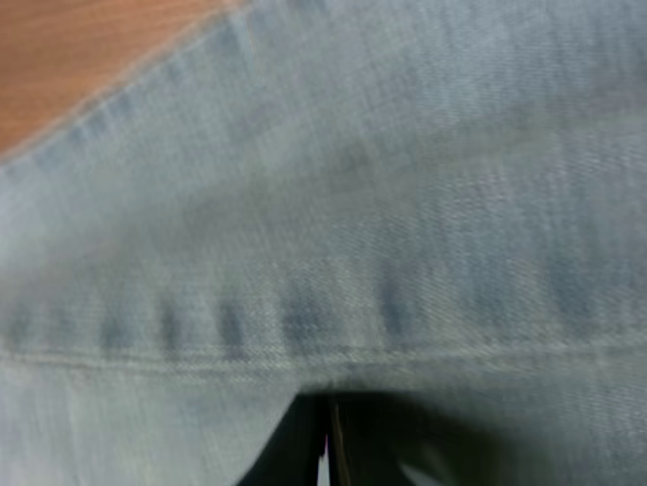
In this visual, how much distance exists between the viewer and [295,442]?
2.56 inches

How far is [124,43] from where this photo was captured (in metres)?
0.129

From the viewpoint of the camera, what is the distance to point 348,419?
73 mm

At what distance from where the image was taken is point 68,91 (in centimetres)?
14.6

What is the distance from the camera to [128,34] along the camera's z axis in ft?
0.419

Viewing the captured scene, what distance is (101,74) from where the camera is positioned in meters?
0.137

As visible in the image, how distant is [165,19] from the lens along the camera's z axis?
0.120m

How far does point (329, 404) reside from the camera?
0.084m

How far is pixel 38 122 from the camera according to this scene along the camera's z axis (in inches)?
6.13
